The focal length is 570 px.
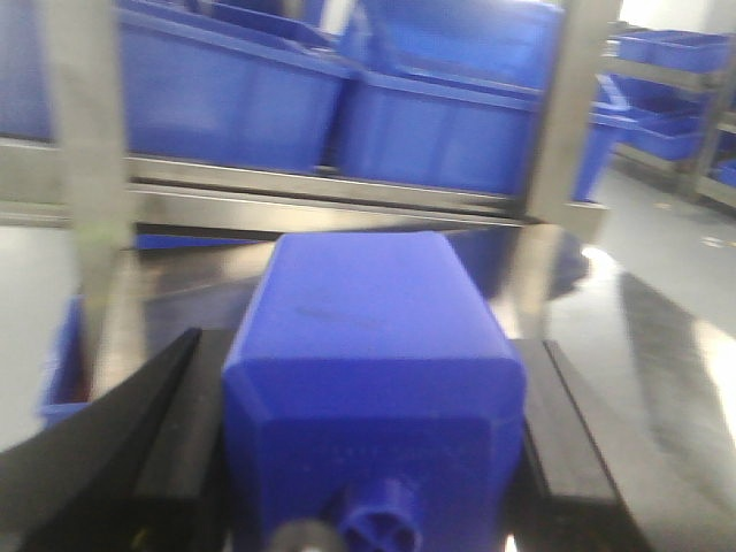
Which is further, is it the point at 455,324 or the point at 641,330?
the point at 641,330

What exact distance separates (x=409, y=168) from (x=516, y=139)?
18.0 centimetres

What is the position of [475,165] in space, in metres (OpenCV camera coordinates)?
(0.189, -0.136, 0.881)

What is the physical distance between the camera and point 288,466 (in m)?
0.077

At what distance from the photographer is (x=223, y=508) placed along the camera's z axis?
3.36 inches

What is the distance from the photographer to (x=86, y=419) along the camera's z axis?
0.258 ft

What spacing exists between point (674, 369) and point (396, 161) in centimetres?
45.6

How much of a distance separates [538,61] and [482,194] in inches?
16.04

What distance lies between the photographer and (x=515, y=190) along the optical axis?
0.898 meters

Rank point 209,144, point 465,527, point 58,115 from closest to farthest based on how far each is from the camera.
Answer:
point 465,527 < point 58,115 < point 209,144

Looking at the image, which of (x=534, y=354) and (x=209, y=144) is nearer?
(x=534, y=354)

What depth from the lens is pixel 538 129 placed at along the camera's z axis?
0.826 meters

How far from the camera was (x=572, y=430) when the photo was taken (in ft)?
0.278

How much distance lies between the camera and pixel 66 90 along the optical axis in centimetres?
56.6

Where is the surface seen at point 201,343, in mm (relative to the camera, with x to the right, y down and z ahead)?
(-29, 17, 108)

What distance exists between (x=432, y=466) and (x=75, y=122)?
60.2cm

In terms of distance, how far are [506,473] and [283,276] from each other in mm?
49

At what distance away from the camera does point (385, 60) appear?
787 millimetres

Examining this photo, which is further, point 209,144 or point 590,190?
point 590,190

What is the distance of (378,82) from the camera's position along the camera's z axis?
30.22 inches

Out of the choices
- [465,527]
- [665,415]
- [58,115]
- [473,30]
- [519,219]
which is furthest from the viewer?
[473,30]

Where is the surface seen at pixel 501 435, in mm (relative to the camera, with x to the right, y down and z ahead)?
(20, 25, 78)

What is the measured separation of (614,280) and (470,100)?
32.2 cm
